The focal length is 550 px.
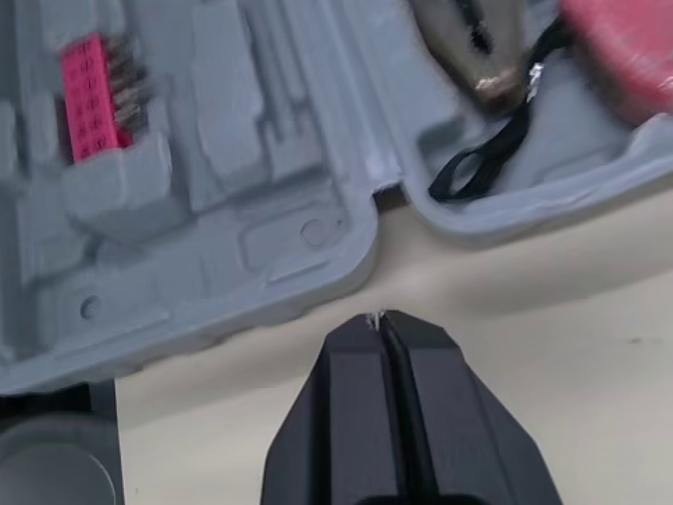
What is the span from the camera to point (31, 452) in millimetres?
209

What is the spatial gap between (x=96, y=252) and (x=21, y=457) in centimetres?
10.0

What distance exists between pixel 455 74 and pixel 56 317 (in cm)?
13.9

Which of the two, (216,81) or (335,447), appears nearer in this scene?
(335,447)

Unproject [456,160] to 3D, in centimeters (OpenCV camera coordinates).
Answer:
(3.2, -2.4, 14.9)

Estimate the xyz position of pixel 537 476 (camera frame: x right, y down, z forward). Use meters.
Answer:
(0.023, 0.026, 0.062)

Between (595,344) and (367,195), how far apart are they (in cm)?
6.7

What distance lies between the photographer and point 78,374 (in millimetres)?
150

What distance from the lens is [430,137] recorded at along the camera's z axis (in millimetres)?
146

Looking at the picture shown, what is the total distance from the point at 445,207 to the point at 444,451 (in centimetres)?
8.2

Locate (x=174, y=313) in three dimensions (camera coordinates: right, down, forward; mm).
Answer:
(-43, 16, 144)

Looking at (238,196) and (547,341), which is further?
(238,196)

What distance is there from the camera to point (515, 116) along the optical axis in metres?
0.152

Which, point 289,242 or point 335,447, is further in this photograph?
point 289,242

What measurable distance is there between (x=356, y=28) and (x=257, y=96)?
0.035 meters

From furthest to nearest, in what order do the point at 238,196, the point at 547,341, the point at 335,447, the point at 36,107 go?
the point at 36,107 > the point at 238,196 > the point at 547,341 > the point at 335,447

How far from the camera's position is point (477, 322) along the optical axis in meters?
0.144

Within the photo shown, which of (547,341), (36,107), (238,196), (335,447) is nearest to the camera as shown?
(335,447)

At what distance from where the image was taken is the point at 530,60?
0.515ft

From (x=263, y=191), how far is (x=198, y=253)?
2.6 centimetres

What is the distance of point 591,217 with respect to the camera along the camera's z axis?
0.134 meters

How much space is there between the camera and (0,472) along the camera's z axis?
20.1 centimetres

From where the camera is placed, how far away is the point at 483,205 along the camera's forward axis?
0.438 ft
